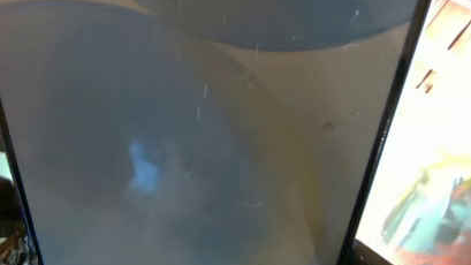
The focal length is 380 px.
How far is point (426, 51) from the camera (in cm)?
88.8
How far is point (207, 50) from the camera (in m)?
0.064
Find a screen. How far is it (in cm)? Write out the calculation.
Position in the image: (194, 144)
Opposite edges: (6, 120), (379, 120)
Apparent size = 379 - 6 = 373 px
Physical size ≈ 7.0 cm
Depth = focal length * physical size / apparent size = 380 * 7.0 / 373 = 7.1 cm
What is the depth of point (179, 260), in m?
0.085
